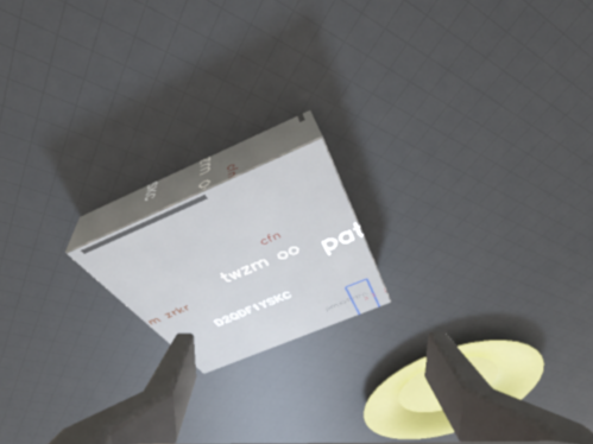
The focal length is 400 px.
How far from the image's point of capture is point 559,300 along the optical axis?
377mm

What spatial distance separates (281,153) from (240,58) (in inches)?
1.98

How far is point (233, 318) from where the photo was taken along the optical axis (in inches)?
10.52

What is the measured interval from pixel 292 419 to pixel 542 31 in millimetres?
407

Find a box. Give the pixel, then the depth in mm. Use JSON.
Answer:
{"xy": [237, 247], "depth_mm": 228}

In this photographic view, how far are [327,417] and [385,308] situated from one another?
182 millimetres

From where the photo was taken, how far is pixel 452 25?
0.201 meters

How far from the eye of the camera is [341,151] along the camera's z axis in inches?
9.32

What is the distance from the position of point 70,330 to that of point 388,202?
0.246 metres

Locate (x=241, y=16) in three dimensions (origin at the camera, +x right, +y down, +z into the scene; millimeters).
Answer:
(-25, -95, 182)

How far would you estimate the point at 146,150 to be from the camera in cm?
21.5

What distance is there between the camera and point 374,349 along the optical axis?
0.378 meters

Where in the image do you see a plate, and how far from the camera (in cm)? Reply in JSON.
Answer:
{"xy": [417, 404], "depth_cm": 45.4}

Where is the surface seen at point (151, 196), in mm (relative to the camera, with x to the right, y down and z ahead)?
(-79, -14, 217)

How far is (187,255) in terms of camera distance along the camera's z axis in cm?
22.6

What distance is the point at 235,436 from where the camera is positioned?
1.449ft
